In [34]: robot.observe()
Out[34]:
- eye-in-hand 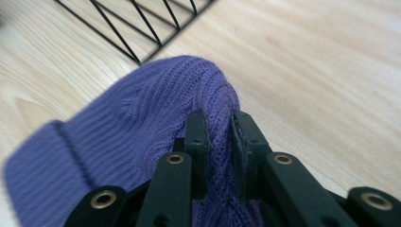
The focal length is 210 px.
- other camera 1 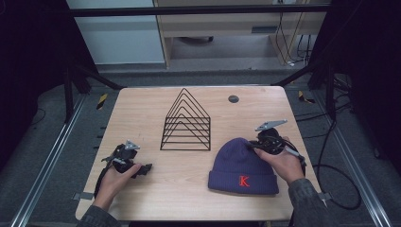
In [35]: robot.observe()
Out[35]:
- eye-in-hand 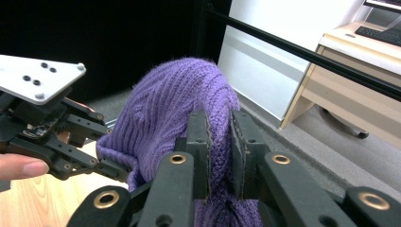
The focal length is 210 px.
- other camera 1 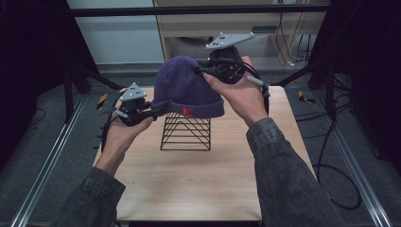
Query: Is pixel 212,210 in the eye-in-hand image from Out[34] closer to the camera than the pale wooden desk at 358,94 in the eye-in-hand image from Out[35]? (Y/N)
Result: Y.
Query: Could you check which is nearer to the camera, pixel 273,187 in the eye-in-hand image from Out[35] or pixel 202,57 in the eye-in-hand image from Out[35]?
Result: Pixel 273,187 in the eye-in-hand image from Out[35].
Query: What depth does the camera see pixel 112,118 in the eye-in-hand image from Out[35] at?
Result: Approximately 57 in.
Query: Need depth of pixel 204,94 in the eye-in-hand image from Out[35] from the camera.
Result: Approximately 5 in.
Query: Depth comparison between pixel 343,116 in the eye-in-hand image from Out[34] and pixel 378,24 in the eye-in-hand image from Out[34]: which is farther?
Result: Pixel 378,24 in the eye-in-hand image from Out[34].
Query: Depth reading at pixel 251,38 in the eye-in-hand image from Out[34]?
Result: Approximately 9 in.
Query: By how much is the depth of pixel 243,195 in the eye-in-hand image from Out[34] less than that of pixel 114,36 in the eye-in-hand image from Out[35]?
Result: 49 in.
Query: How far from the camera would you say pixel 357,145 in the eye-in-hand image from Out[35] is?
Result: Approximately 59 in.
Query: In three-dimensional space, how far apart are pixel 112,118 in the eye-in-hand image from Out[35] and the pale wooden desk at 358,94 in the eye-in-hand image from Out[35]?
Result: Approximately 61 in.
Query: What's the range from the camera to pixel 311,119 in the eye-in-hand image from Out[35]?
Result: Approximately 67 in.
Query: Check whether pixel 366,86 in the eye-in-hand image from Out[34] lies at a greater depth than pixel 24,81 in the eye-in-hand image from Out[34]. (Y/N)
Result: N.
